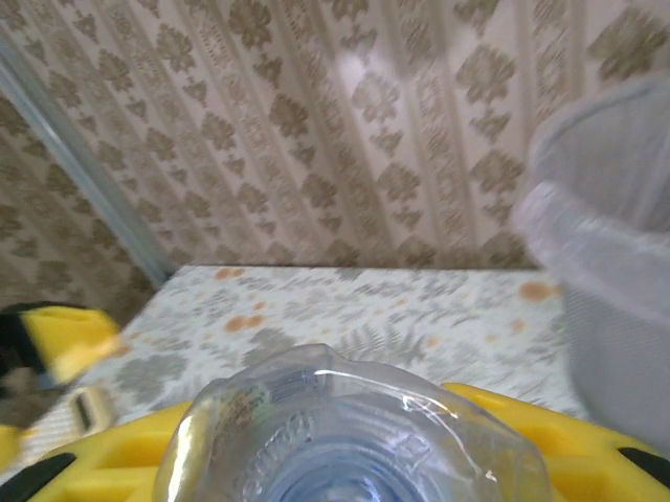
Question: Let me know the depth of point column 152, row 275. Measure in m. Roughly is fine.
Answer: 0.99

Question: Does point column 597, row 375 fall at a range of less than 0.18 m from the camera?
Answer: No

Question: Find the real distance, not the image one, between point column 155, row 154 and point column 152, row 275. Measure in m. Roughly is fine.
Answer: 0.34

Question: Estimate how far from the lens point column 42, row 56 is. Measure in m. Roughly is fine.
Answer: 0.70

Question: How much further from the lens than point column 291, row 35 is point column 155, row 154 (m)? Roughly is fine.
Answer: 0.23

Question: Work out how far point column 304, row 251 is from point column 291, row 35. Measure in m. Roughly is fine.
Answer: 0.39

